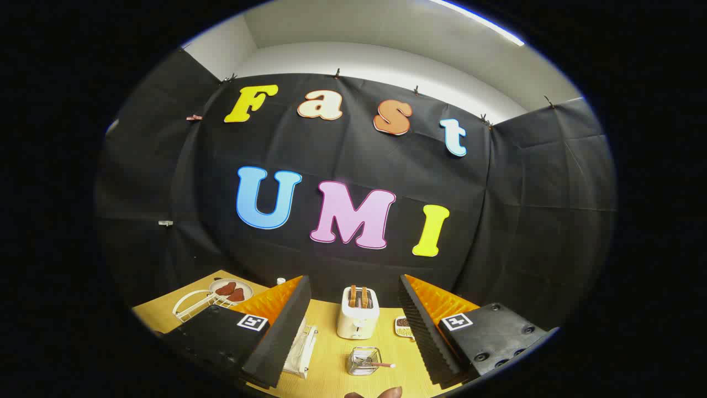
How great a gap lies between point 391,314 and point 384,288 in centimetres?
17.8

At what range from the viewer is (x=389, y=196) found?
0.826 meters

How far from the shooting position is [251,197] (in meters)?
0.737

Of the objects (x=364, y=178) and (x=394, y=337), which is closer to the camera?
(x=394, y=337)

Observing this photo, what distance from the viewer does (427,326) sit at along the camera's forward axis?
0.068 metres

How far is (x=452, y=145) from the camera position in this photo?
0.876m

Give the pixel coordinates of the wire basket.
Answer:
[364, 361]

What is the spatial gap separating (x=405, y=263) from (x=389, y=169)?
0.532m

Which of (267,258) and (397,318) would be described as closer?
(397,318)

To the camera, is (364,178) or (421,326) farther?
(364,178)

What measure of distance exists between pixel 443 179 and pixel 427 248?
0.421 meters

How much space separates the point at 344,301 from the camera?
1.720 ft

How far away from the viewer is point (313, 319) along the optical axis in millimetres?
548

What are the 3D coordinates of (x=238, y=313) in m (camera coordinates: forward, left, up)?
(0.062, 0.063, -0.064)

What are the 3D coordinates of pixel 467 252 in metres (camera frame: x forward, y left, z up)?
(0.903, -0.641, -0.312)

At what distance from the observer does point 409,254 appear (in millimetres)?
841

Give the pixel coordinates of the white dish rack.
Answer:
(300, 351)

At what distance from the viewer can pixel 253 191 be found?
0.738 meters

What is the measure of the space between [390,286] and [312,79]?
1366 mm

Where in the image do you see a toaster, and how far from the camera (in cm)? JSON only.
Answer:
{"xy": [358, 312], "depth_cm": 46.3}
